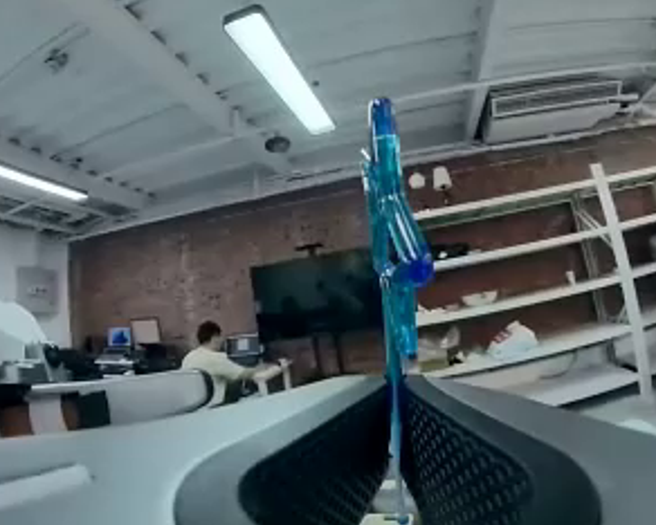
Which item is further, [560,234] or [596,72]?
[560,234]

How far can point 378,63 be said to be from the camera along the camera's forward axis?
7.045ft

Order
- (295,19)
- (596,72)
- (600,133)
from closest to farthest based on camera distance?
(295,19) → (596,72) → (600,133)

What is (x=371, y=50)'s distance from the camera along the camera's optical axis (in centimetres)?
199.7

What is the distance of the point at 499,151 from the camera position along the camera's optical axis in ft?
9.877

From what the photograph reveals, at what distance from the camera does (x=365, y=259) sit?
2910 millimetres

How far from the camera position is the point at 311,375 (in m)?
3.317

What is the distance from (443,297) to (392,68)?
6.820 ft

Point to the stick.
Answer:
[387,236]

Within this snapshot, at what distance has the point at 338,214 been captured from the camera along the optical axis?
3.473m

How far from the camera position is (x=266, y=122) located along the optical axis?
2.843 m

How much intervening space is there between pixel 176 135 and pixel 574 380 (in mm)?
4129

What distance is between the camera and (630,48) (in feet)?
5.766

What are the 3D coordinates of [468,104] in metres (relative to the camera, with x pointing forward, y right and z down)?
(2.622, 1.226, -1.414)

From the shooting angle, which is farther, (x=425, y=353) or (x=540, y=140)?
(x=540, y=140)

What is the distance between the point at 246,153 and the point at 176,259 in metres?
1.565

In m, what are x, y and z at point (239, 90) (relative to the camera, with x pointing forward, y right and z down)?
(2.347, -0.703, -1.252)

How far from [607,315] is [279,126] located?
11.365 ft
